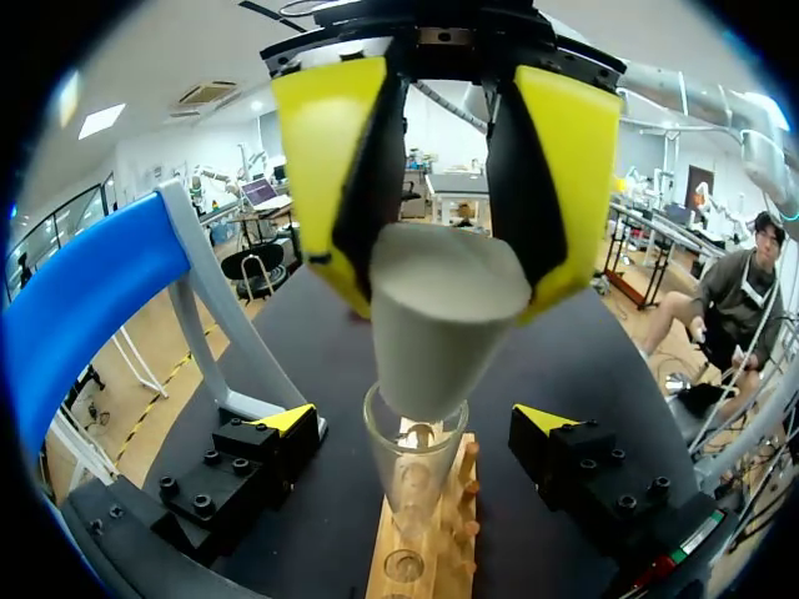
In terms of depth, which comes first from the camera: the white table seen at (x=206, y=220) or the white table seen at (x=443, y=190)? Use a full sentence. The white table seen at (x=206, y=220) and the white table seen at (x=443, y=190) differ in depth, and the closer of them is the white table seen at (x=443, y=190).
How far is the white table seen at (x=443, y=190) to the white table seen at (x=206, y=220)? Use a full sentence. Between the white table seen at (x=443, y=190) and the white table seen at (x=206, y=220), the distance is 2.467m.
